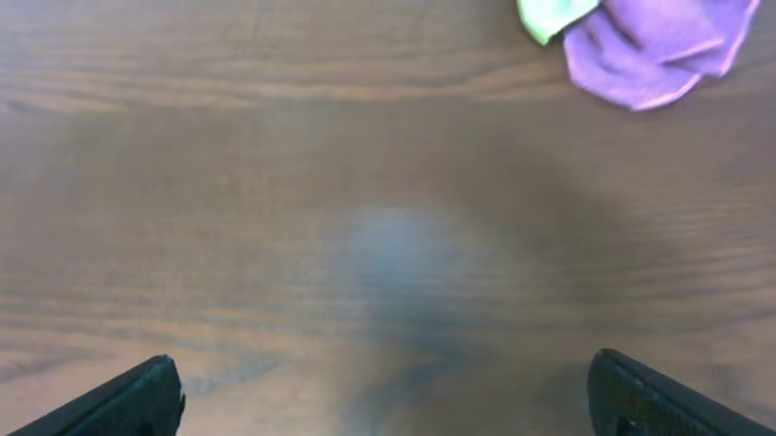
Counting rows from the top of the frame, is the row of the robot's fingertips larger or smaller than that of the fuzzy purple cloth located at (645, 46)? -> The row number is larger for the robot's fingertips.
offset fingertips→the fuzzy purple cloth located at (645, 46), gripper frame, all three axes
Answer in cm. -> 17.7cm right, 6.9cm up and 23.1cm forward, relative to the hand.
